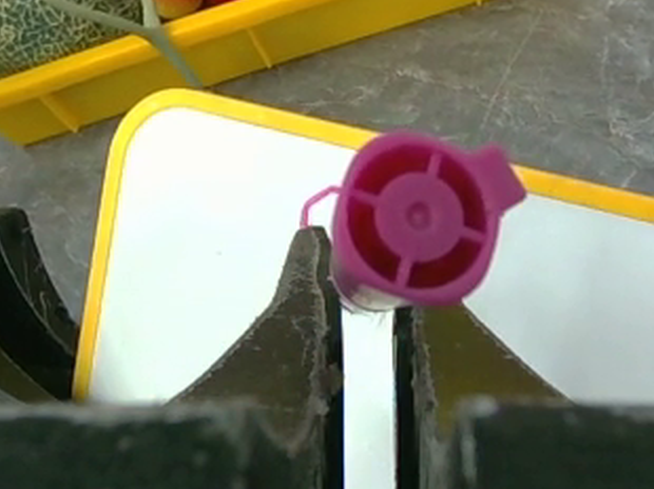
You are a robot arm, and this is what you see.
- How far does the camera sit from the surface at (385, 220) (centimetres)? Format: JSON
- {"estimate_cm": 8.0}
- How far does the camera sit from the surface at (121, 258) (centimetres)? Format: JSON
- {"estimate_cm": 25.4}
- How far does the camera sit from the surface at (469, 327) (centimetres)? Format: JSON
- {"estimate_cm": 10.8}
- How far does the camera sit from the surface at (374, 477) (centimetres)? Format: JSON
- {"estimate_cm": 22.5}
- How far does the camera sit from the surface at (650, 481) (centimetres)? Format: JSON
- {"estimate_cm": 3.3}
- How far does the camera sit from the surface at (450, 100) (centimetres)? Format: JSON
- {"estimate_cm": 43.4}
